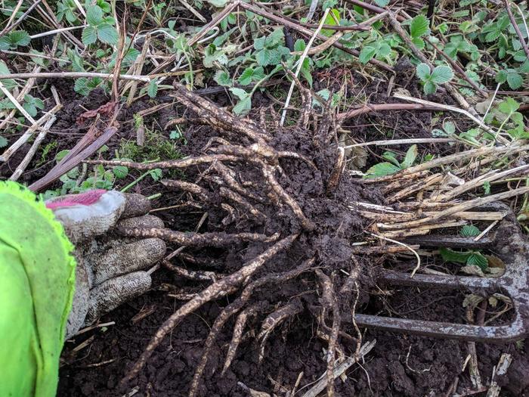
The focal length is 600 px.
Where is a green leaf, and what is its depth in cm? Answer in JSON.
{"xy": [382, 170], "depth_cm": 62.6}
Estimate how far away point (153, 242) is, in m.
0.554
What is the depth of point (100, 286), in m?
0.542
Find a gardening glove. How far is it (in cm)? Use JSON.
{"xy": [106, 250], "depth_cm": 55.1}
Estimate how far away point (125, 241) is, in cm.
55.8
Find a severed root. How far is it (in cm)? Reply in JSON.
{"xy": [208, 297], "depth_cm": 50.4}
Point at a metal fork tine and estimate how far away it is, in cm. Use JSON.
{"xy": [445, 329], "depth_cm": 53.1}
